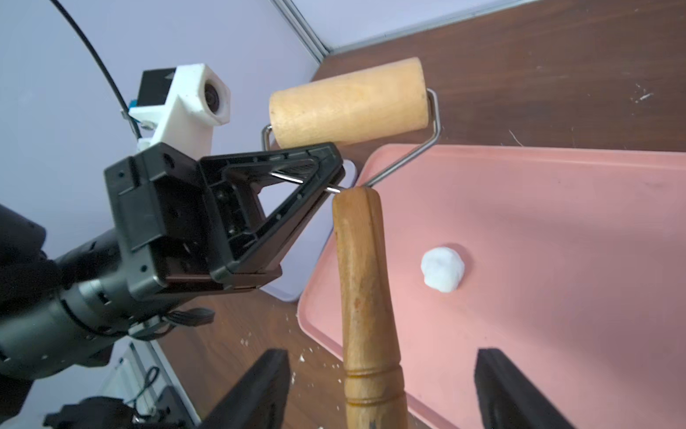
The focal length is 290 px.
d(the surface at <169, 143>, the surface at <559, 248>): 324 millimetres
closer: the surface at <256, 328> or the surface at <169, 143>: The surface at <169, 143>
depth at the surface at <615, 107>: 288 millimetres
camera-nearest of the surface at <675, 263> and the surface at <420, 266>: The surface at <675, 263>
distance camera to the surface at <607, 218>: 249 millimetres
camera depth of the surface at <559, 248>: 261 millimetres
